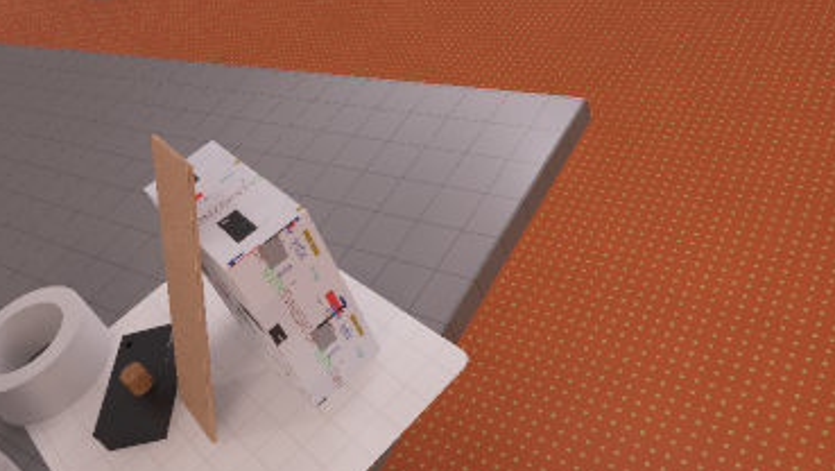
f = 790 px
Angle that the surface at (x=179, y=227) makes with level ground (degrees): 65
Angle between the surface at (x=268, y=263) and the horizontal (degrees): 90
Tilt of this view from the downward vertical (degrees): 48
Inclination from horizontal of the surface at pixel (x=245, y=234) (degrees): 0
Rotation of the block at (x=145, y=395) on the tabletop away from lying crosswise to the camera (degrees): 87
